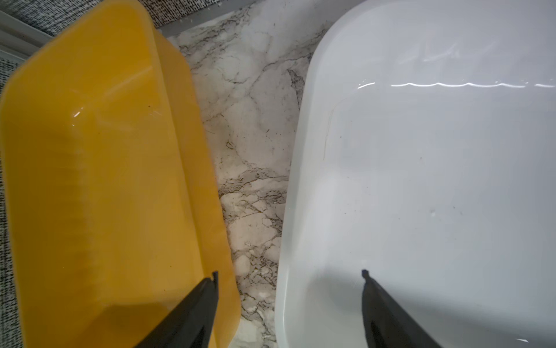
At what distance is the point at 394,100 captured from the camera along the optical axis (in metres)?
0.174

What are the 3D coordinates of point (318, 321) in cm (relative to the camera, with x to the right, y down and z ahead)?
(3.5, 13.4, 19.2)

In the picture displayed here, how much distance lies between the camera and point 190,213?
0.157m

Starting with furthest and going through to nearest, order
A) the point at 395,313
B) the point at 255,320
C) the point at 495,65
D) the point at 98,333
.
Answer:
1. the point at 98,333
2. the point at 255,320
3. the point at 495,65
4. the point at 395,313

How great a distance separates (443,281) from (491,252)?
0.041m

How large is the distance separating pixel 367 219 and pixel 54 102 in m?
0.418

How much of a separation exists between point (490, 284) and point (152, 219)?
0.341 meters

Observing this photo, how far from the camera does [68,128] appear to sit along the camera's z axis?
10.99 inches

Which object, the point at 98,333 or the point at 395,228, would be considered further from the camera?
the point at 98,333

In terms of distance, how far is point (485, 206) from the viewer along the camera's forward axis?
0.506 feet

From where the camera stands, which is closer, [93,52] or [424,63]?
[424,63]

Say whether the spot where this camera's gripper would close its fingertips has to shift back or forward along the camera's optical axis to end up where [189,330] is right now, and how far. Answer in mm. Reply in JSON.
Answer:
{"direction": "back", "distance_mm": 23}

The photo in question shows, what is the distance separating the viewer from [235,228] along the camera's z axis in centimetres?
21.9

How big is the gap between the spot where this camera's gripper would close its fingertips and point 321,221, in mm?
104

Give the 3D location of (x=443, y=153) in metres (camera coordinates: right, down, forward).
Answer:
(0.134, -0.018, 0.163)

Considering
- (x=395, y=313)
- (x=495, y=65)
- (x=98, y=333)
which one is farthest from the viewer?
(x=98, y=333)

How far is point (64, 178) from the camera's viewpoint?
26.4 centimetres

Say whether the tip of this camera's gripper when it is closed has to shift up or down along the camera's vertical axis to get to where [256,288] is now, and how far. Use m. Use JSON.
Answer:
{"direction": "down", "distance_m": 0.064}

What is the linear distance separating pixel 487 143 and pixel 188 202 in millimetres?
244

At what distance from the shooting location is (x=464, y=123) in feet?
0.521

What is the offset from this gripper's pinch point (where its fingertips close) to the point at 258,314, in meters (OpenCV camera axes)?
(-0.027, 0.089, 0.115)

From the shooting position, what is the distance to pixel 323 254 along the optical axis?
0.191m

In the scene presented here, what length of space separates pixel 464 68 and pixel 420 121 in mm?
50

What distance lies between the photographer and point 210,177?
206 mm

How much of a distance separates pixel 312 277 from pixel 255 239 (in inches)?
2.74

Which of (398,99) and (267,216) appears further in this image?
(267,216)

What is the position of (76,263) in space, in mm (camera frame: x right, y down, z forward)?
(-266, 104, 249)
